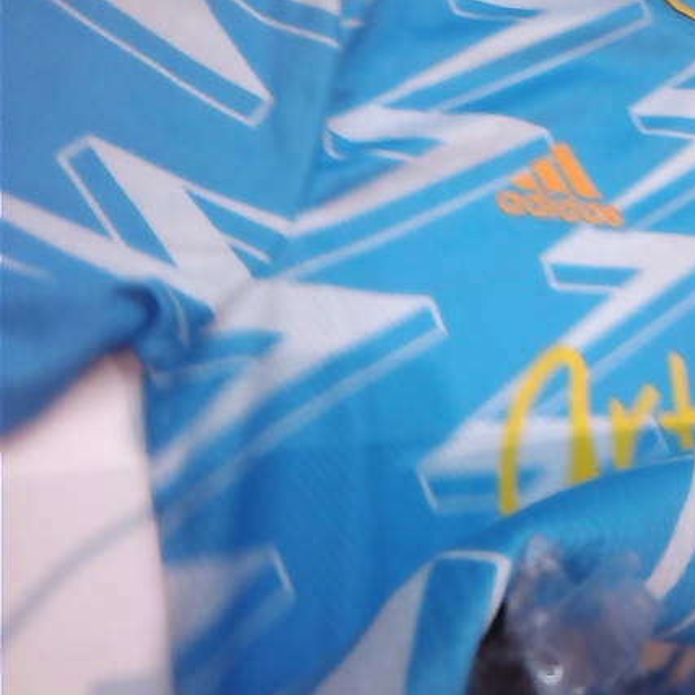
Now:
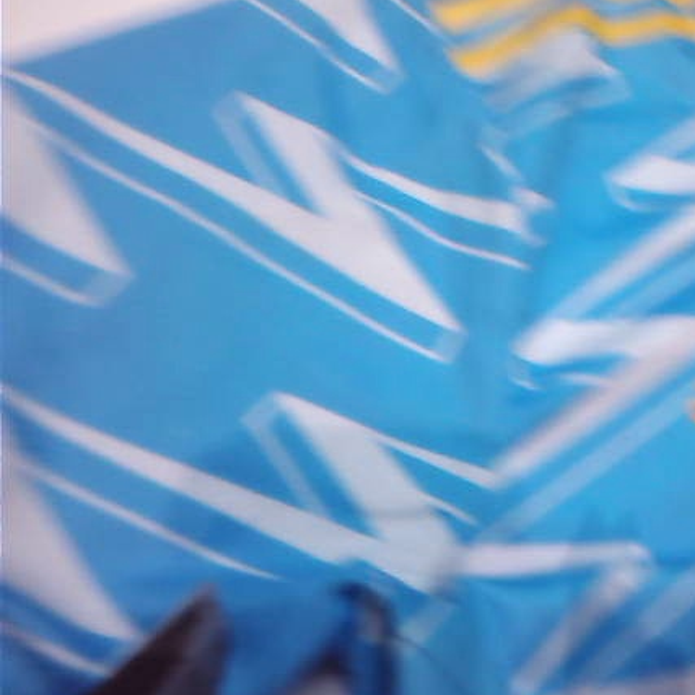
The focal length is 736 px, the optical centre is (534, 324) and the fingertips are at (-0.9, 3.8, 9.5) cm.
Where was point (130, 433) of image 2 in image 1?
out of view
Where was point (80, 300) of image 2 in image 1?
out of view
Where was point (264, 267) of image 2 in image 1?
[81, 23]
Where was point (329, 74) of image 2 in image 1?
out of view
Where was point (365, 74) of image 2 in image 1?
out of view
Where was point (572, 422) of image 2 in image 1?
[378, 191]
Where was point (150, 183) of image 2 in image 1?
out of view
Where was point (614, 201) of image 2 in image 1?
[445, 5]
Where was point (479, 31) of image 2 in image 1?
out of view
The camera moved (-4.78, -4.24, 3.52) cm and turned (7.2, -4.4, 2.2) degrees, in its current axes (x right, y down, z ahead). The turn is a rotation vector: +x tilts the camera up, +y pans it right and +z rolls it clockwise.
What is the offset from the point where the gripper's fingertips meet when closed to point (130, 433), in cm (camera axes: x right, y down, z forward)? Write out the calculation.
In image 1: out of view, so can't triangulate
Depth by eye: about 18.2 cm
Right of the camera = (x - centre x) * depth / focal length = (130 - 534) * 18.2 / 736 = -10.0 cm
Down from the camera = (y - centre y) * depth / focal length = (433 - 324) * 18.2 / 736 = 2.7 cm
Offset = (right, down, depth) - fingertips = (-10.0, 2.7, 18.2) - (-0.9, 3.8, 9.5) = (-9.1, -1.1, 8.7) cm
If I closed now, would that point be between the fingertips? no
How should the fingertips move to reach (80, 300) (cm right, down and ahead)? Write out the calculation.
In image 1: out of view, so can't triangulate
Depth by eye: about 19.1 cm
Right of the camera = (x - centre x) * depth / focal length = (80 - 534) * 19.1 / 736 = -11.8 cm
Down from the camera = (y - centre y) * depth / focal length = (300 - 324) * 19.1 / 736 = -0.6 cm
Offset = (right, down, depth) - fingertips = (-11.8, -0.6, 19.1) - (-0.9, 3.8, 9.5) = (-10.9, -4.4, 9.6) cm
If I closed now, would that point be between the fingertips? no
